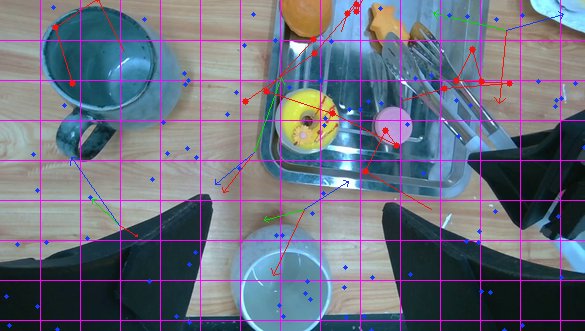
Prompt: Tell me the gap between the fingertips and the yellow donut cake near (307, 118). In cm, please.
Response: 18

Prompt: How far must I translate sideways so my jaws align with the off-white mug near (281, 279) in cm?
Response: left: 2

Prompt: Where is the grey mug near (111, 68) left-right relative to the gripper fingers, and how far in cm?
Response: left: 19

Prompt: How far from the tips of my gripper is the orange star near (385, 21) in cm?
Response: 29

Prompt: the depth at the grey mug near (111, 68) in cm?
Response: 30

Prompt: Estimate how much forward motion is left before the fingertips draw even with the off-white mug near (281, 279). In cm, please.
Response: 3

